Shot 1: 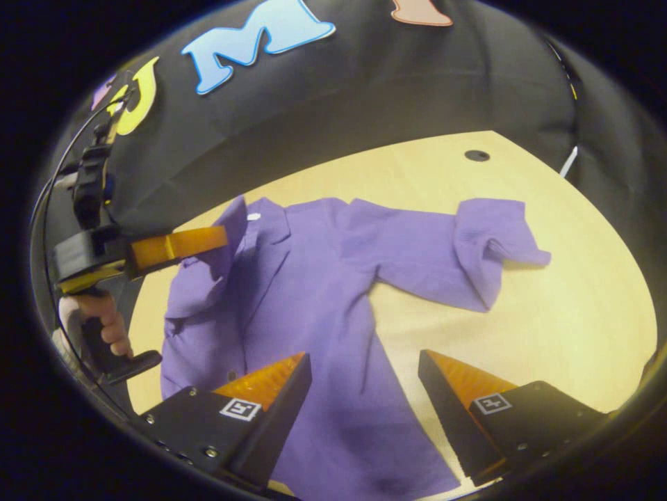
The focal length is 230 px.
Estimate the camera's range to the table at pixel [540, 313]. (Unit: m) 0.149 metres.
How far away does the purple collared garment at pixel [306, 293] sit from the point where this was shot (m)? 0.283 metres.
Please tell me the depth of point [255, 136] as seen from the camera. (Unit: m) 0.468 metres.
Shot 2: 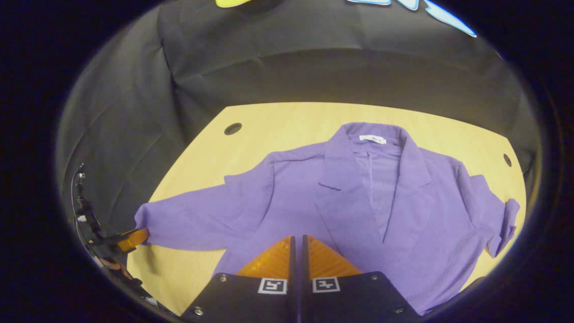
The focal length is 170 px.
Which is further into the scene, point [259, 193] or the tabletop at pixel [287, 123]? The tabletop at pixel [287, 123].
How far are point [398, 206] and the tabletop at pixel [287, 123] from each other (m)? 0.339 metres.
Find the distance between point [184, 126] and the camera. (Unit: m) 0.862 metres.
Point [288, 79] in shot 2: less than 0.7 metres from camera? Yes.
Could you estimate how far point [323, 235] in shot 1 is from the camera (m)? 0.346 metres.
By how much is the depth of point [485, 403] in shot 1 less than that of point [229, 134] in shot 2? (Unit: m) 0.400 metres.
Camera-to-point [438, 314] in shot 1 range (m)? 0.204 metres.
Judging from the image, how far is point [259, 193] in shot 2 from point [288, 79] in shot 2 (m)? 0.383 metres.
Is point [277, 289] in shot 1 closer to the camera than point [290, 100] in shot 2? Yes.
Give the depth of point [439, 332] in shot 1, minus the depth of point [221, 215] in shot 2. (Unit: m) -0.064 metres.
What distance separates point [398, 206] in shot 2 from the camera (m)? 0.192 metres.
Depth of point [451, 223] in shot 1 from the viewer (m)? 0.269 metres.
